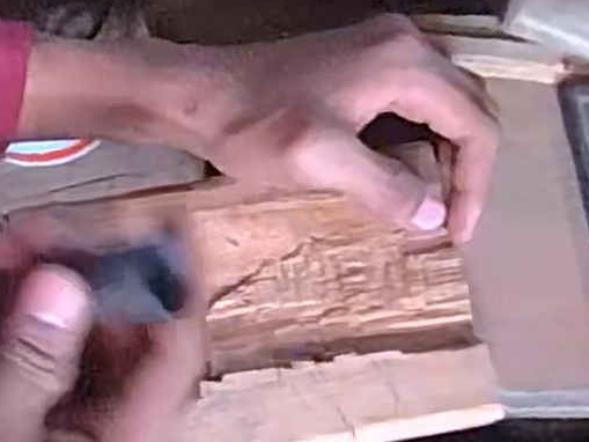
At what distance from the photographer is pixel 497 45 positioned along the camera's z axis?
0.433 metres

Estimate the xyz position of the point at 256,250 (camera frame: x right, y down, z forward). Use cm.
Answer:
(-1.7, 1.3, 36.6)

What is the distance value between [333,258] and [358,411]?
6.5cm

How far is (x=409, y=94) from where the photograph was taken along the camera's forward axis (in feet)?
1.134

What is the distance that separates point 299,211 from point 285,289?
0.033 metres

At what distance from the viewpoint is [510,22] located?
0.427m

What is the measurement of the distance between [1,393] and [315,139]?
0.484 feet

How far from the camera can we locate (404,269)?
0.368m

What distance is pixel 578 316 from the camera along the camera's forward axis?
1.290 ft

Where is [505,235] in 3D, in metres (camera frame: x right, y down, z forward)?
(0.090, 0.007, 0.398)

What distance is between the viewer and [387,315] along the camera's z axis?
0.360 metres

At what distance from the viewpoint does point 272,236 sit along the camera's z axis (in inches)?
14.44

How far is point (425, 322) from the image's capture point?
36.2 centimetres

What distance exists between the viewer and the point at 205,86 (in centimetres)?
34.6

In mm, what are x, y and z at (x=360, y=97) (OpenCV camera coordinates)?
(23, -46, 342)

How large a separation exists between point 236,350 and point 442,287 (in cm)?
8.8

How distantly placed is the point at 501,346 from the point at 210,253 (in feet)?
0.428
